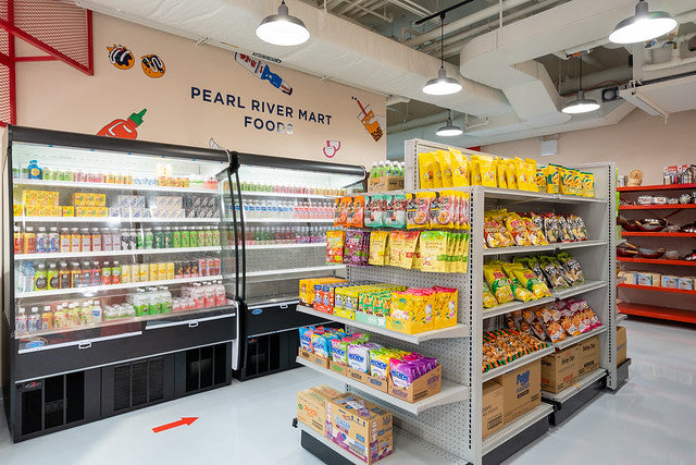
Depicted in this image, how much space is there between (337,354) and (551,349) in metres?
1.83

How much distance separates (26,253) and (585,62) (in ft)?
29.2

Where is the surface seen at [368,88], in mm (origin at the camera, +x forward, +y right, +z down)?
(6641, 321, -2288)

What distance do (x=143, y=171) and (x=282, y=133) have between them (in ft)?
6.80

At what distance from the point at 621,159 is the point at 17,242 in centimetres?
931

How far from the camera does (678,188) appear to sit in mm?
7109

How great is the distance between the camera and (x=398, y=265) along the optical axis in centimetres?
265

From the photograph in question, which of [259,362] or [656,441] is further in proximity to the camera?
[259,362]

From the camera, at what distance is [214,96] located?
16.5ft

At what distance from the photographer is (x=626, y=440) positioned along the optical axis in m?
3.20

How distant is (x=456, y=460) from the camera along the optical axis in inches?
101

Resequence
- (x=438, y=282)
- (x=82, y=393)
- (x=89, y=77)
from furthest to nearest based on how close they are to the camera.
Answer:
(x=89, y=77) → (x=82, y=393) → (x=438, y=282)

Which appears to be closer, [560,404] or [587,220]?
[560,404]

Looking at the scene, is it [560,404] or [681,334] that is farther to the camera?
[681,334]

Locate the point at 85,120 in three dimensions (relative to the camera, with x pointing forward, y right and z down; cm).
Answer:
(411, -259, -111)

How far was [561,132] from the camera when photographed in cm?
880

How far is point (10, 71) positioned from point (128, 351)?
269 cm

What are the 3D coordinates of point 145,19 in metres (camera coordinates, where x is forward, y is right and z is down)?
(4.22, -2.06, -2.16)

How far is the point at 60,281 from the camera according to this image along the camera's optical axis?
11.2 ft

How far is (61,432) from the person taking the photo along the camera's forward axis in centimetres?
326

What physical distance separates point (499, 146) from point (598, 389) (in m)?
7.27

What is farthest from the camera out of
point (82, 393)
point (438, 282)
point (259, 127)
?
point (259, 127)

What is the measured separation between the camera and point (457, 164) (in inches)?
110
